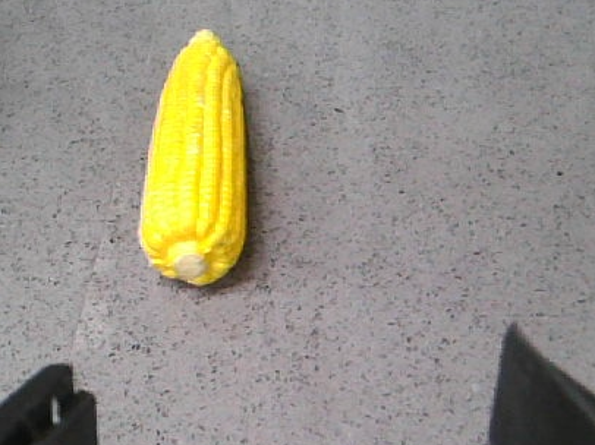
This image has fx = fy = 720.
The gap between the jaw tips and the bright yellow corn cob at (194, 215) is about 8.0 inches.
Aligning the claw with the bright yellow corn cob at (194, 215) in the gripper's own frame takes 1.6 inches to the left and 1.6 inches down.
